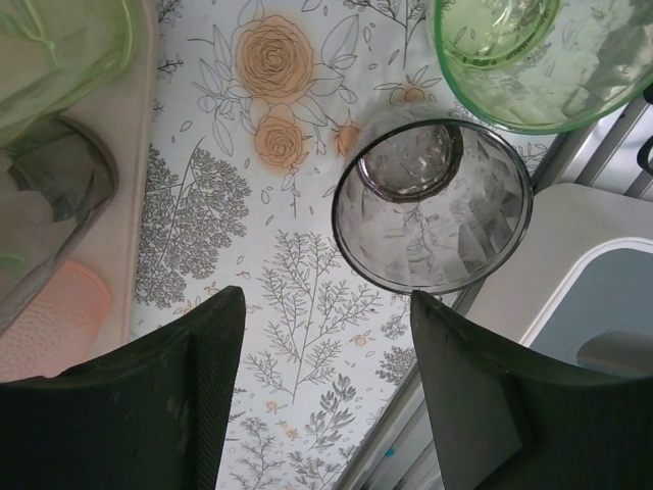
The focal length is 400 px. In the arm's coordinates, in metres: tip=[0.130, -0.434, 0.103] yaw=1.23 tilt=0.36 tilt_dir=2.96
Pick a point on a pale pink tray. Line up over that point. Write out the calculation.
Pale pink tray: pixel (116, 111)
Where the gripper would land: (337, 197)
Offset right in the picture ~ -0.116 m
Offset up in the picture ~ 0.050 m
Picture right, in the arm's axes = (cos(yaw), sin(yaw)) = (cos(1.23), sin(1.23)) = (0.334, 0.942)
Picture up, in the arm's axes = (-sin(yaw), cos(yaw)) = (-0.942, 0.334)
Move = offset right * picture right + offset up * picture up = -0.116 * (0.334, 0.942) + 0.050 * (-0.942, 0.334) = (-0.086, -0.093) m
New position = tip + move = (0.130, -0.434) + (-0.086, -0.093) = (0.044, -0.527) m
Distance to move = sqrt((-0.086)**2 + (-0.093)**2) = 0.127 m
Lined up already (within 0.02 m)? 0.127 >= 0.02, so no
